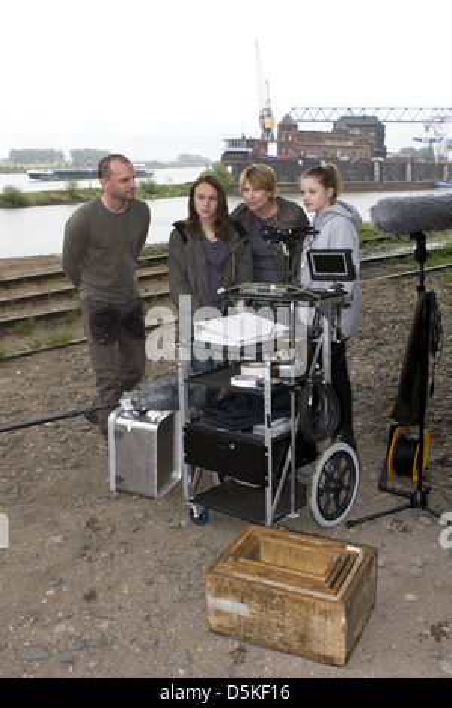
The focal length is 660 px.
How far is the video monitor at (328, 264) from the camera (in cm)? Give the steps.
Endpoints: (308, 266), (354, 266)
Actual span ≈ 25.4 cm
Span in the image = 354 - 308 = 46 px
Depth = focal length × actual span / span in the image = 660 × 25.4 / 46 = 364.4 cm
